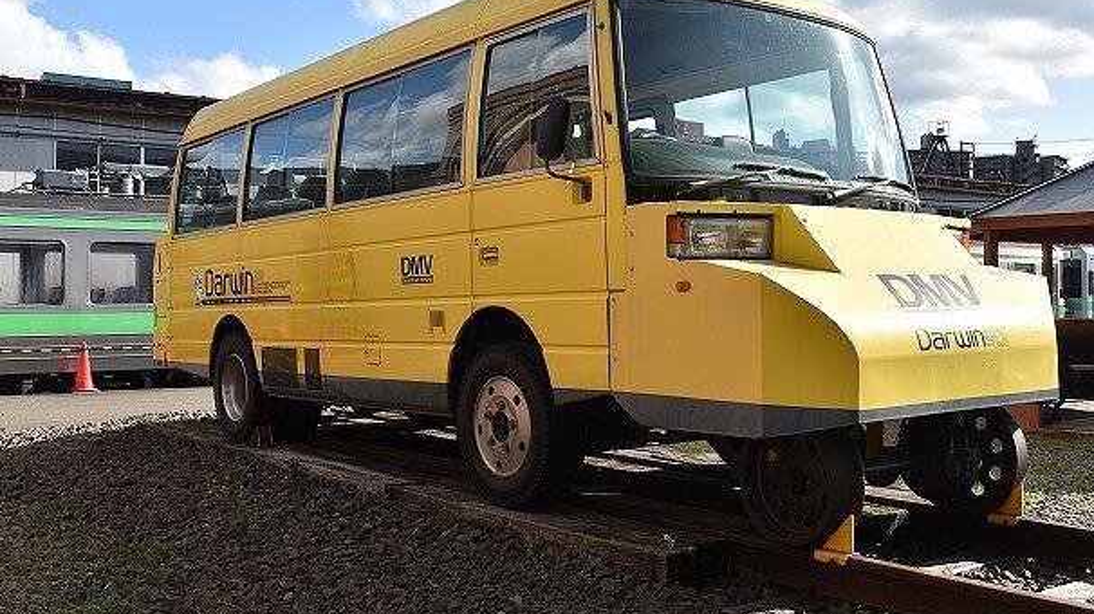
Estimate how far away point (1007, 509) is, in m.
6.141
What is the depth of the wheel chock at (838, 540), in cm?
519.5
